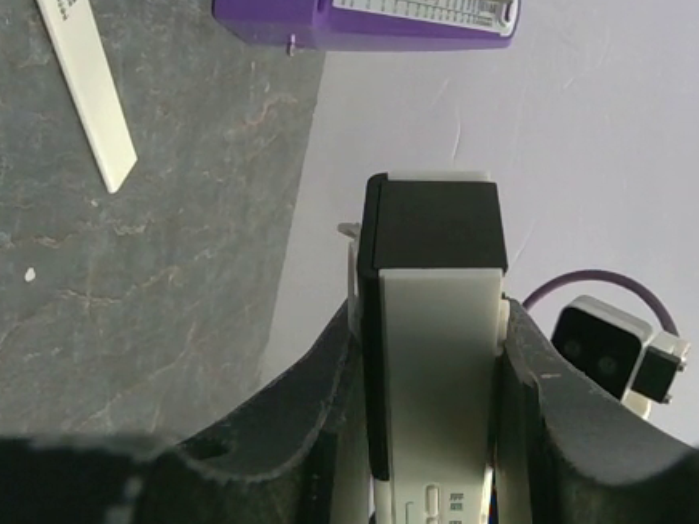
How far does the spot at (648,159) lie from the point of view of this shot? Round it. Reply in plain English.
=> That's 80 cm.
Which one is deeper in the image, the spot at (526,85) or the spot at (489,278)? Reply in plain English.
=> Probably the spot at (526,85).
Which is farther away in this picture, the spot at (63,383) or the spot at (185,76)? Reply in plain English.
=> The spot at (185,76) is deeper.
